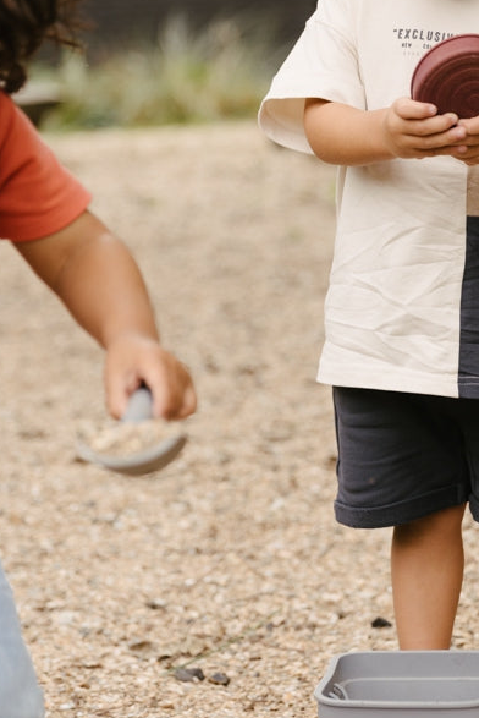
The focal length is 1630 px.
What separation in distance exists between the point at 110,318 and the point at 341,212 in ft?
1.99

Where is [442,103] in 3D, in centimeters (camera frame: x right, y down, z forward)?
(27, -34, 215)

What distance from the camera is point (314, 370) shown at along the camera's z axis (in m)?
5.51

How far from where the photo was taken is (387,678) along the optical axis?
2.45 meters

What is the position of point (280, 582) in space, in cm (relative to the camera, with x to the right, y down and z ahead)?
(9, 50, 361)

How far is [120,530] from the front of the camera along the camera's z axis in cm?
408

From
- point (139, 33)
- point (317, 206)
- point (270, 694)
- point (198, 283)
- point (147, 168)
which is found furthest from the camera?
point (139, 33)

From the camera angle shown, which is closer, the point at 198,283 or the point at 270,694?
the point at 270,694

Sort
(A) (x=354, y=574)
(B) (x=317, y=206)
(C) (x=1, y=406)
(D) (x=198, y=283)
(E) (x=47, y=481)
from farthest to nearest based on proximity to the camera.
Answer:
(B) (x=317, y=206), (D) (x=198, y=283), (C) (x=1, y=406), (E) (x=47, y=481), (A) (x=354, y=574)

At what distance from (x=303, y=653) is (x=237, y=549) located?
70 centimetres

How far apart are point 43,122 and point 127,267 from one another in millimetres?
9487

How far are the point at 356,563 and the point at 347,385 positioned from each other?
1.31 meters

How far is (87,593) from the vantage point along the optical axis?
3623mm

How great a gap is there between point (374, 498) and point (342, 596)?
0.99 meters

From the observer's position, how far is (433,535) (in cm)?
263

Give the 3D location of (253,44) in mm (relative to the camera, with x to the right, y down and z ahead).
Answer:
(119, -2642, 13698)

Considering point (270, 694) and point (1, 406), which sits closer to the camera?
point (270, 694)

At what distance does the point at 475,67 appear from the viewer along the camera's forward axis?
2134mm

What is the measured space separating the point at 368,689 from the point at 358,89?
90cm

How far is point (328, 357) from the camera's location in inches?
97.9

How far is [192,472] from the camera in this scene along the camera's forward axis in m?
4.54

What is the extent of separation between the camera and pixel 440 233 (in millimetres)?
2404

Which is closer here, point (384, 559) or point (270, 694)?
point (270, 694)
